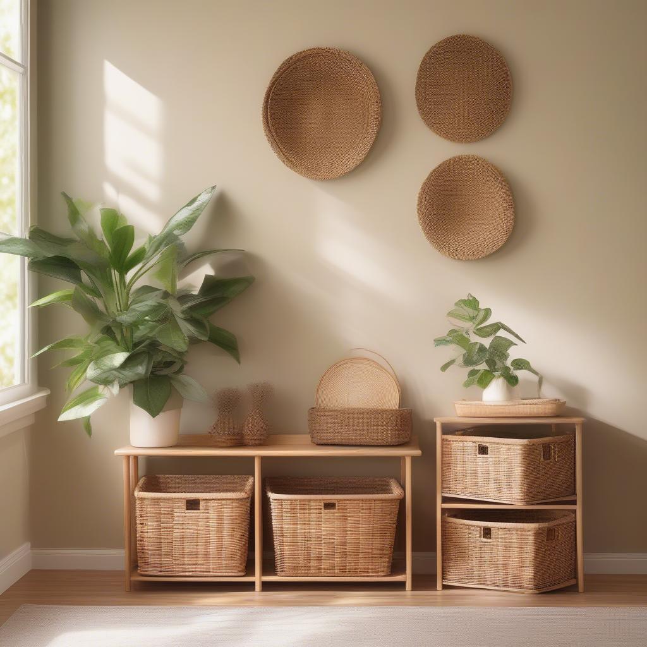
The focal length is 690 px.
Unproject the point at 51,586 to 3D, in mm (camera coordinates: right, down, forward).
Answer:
(-1141, 1101, 2912)

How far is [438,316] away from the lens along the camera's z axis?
311 cm

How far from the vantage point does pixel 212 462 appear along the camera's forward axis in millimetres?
3156

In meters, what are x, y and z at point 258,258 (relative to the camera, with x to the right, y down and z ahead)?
(-0.30, -0.29, 3.13)

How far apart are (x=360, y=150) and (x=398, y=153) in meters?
0.18

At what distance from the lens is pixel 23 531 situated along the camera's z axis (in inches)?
121

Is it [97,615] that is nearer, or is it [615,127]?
[97,615]

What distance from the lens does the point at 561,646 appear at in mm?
2320

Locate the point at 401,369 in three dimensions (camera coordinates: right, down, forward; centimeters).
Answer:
(35, 21, 312)

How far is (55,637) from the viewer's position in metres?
2.39

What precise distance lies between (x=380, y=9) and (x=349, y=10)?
14 centimetres

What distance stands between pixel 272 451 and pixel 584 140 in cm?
192

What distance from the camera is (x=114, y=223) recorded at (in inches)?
113

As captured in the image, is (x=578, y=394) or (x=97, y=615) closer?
(x=97, y=615)

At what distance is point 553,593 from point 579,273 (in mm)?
1356

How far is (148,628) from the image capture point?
8.07 feet

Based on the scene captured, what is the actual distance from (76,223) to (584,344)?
2252 millimetres

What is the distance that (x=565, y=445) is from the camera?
2.85 m

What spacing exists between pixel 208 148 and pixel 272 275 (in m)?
0.64

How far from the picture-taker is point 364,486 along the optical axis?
10.1 ft
